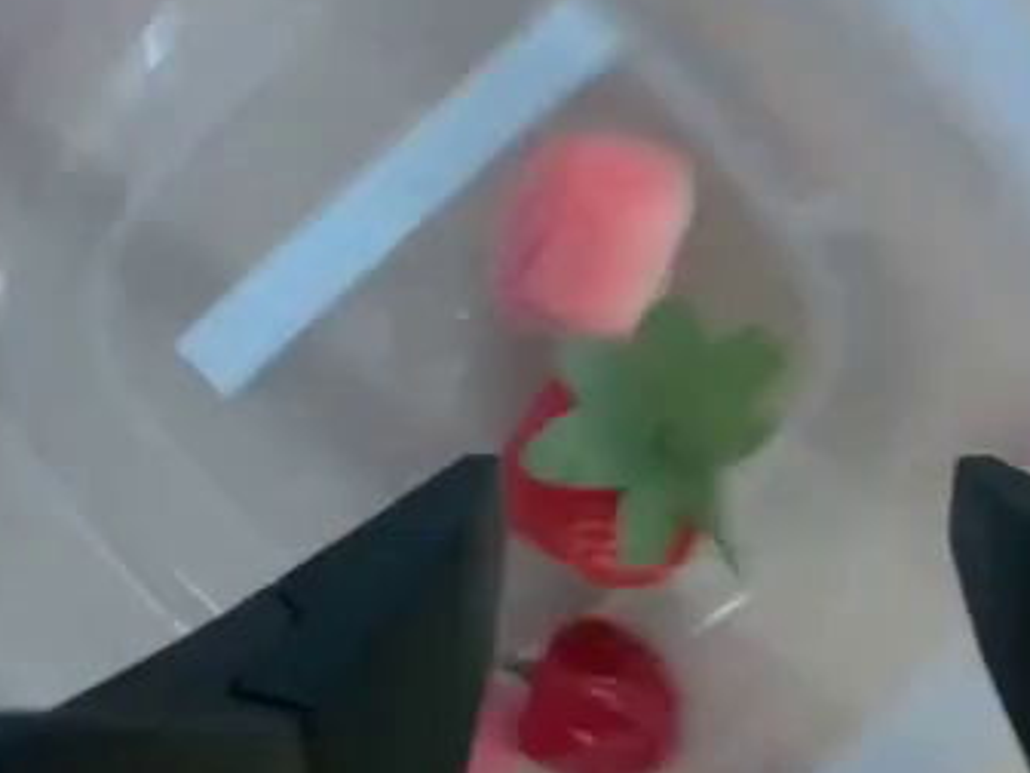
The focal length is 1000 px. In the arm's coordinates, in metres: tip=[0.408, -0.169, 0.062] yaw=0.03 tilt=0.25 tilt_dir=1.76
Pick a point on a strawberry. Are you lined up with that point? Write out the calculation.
Strawberry: at (620, 483)
Where the gripper would land: (742, 416)
Error right in the image: about -0.018 m
Error up in the image: about -0.008 m
Image right, in the arm's axes = (cos(yaw), sin(yaw)) = (cos(0.03), sin(0.03)) = (1.000, 0.030)
Image up, in the arm's axes = (-sin(yaw), cos(yaw)) = (-0.030, 1.000)
Move = error right * image right + error up * image up = -0.018 * (1.000, 0.030) + (-0.008) * (-0.030, 1.000) = (-0.018, -0.009) m
Target = tip + move = (0.408, -0.169) + (-0.018, -0.009) = (0.390, -0.178) m
Distance to move = sqrt((-0.018)^2 + (-0.009)^2) = 0.02012 m
Lined up (within 0.02 m)? 0.02012 >= 0.02, so no
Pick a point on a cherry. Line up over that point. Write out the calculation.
Cherry: at (596, 697)
Where the gripper would land: (742, 416)
Error right in the image: about -0.023 m
Error up in the image: about -0.045 m
Image right, in the arm's axes = (cos(yaw), sin(yaw)) = (cos(0.03), sin(0.03)) = (1.000, 0.030)
Image up, in the arm's axes = (-sin(yaw), cos(yaw)) = (-0.030, 1.000)
Move = error right * image right + error up * image up = -0.023 * (1.000, 0.030) + (-0.045) * (-0.030, 1.000) = (-0.022, -0.046) m
Target = tip + move = (0.408, -0.169) + (-0.022, -0.046) = (0.386, -0.215) m
Distance to move = sqrt((-0.022)^2 + (-0.046)^2) = 0.051 m
Lined up to begin with (within 0.02 m)? 0.051 >= 0.02, so no
